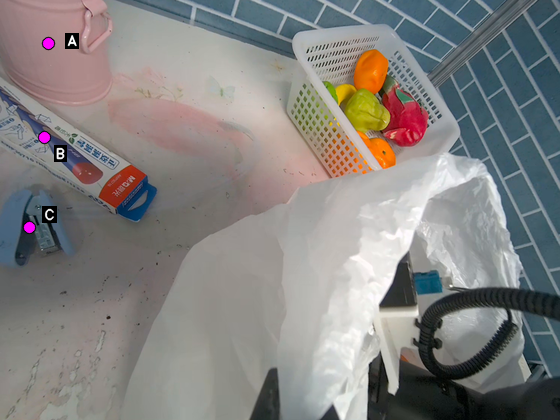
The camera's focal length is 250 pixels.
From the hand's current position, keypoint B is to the left.
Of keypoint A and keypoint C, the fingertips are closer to keypoint C.
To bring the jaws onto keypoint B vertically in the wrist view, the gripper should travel 5.1 cm up.
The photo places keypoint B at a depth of 24.4 cm.
